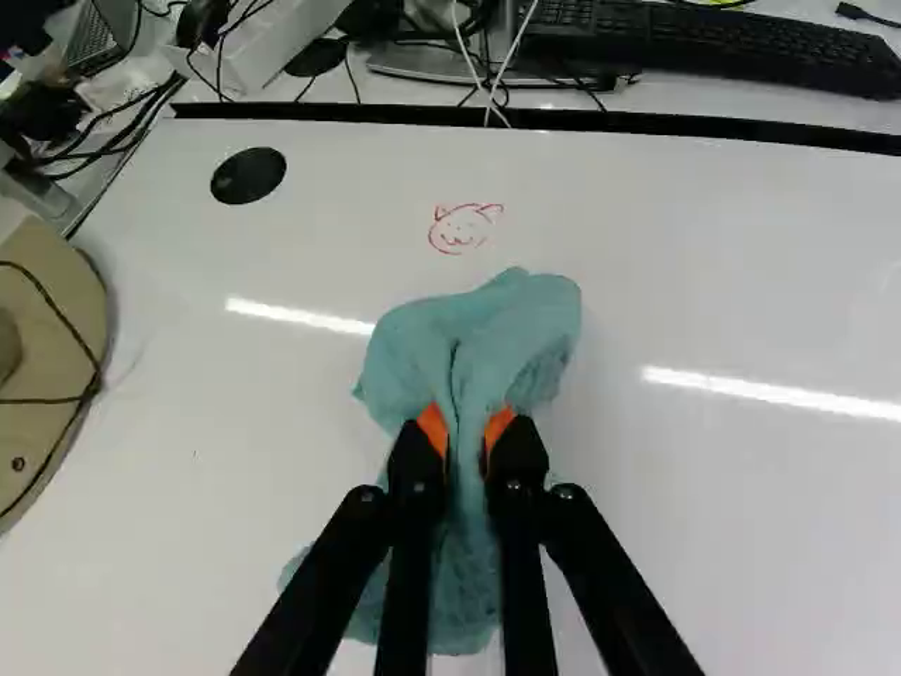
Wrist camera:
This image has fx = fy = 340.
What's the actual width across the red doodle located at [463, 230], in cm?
Roughly 6.3 cm
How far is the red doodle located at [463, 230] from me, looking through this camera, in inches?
Roughly 13.0 in
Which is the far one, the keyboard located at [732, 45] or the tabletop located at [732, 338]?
The keyboard
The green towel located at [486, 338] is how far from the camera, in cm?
Roughly 15.0 cm
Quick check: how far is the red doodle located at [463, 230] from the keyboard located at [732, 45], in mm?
Roughly 371 mm
